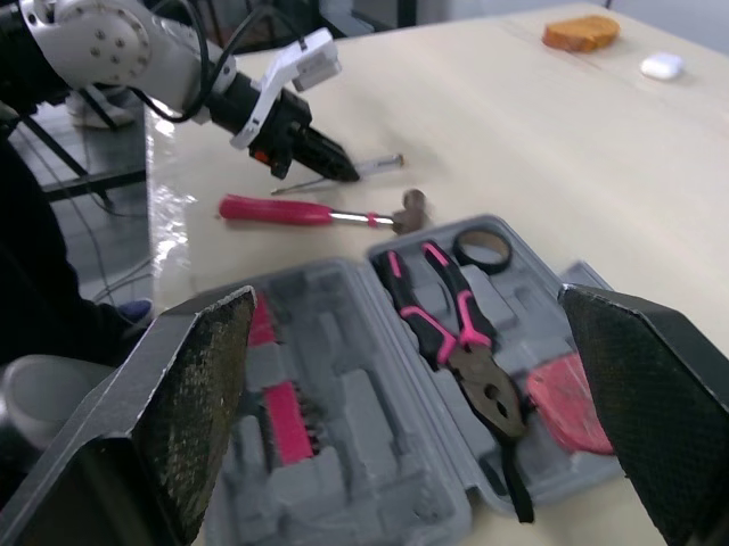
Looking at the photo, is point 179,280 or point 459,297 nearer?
point 459,297

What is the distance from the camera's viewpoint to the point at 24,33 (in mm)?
285

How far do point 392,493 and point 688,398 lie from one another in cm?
18.6

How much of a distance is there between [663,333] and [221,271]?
32.7 centimetres

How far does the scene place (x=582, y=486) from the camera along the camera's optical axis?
0.216 metres

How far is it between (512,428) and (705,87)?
57.3 cm

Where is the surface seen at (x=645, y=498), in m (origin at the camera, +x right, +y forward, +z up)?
(0.047, 0.074, -0.038)

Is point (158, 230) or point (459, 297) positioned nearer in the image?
point (459, 297)

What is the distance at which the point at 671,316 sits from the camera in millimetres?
72

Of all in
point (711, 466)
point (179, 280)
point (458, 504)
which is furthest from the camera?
point (179, 280)

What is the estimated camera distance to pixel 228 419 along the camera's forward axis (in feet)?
0.274

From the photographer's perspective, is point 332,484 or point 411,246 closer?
point 332,484

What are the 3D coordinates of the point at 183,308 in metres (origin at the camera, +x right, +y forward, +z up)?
(-0.030, 0.074, -0.006)

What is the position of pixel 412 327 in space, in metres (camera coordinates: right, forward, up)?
(0.029, 0.280, -0.034)

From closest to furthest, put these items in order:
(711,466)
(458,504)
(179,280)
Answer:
(711,466), (458,504), (179,280)

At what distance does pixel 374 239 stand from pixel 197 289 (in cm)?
14.3

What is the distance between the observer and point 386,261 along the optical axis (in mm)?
314

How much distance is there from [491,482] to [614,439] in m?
0.156

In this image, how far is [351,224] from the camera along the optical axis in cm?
38.3

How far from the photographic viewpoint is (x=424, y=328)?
10.88 inches

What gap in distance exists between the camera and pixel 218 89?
345 millimetres

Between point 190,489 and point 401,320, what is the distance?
226 mm

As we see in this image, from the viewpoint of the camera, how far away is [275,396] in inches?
9.99
